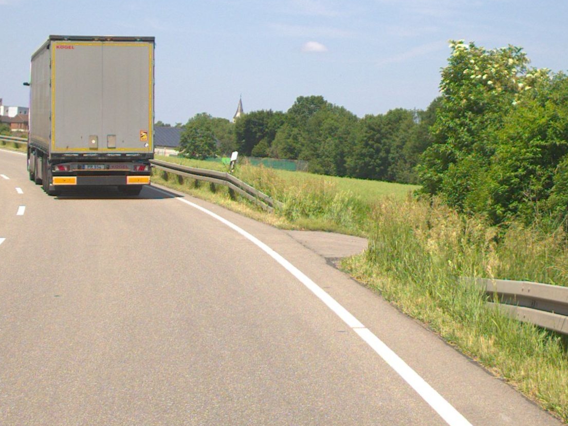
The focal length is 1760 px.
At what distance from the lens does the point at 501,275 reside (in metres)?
15.2

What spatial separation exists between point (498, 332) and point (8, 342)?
371cm

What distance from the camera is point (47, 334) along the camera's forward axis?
1396 cm

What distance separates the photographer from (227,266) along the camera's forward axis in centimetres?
2118

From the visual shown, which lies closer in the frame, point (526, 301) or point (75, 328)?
point (526, 301)

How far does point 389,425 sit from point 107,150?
3268 cm

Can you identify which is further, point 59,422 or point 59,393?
point 59,393

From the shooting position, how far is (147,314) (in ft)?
51.0

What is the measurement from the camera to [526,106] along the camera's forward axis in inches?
1358

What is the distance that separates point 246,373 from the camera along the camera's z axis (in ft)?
38.6

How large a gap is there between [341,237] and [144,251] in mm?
4263

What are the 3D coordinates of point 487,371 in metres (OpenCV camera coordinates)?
(1.36, 1.05, 11.82)

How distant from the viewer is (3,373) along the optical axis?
11.7m

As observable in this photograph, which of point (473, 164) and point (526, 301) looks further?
point (473, 164)

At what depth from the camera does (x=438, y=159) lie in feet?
121

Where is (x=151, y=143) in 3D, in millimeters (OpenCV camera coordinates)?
(-3168, -1665, 42146)

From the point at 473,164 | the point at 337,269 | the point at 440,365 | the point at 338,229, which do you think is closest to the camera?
the point at 440,365

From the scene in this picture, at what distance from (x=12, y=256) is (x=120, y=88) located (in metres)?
19.3

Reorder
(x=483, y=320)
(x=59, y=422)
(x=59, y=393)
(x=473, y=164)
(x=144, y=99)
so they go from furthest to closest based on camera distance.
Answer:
1. (x=144, y=99)
2. (x=473, y=164)
3. (x=483, y=320)
4. (x=59, y=393)
5. (x=59, y=422)

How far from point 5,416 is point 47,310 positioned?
20.1 ft

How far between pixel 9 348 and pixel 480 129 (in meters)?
23.3

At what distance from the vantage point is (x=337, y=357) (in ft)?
41.5

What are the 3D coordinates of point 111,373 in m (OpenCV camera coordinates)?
(-1.14, 1.06, 11.70)
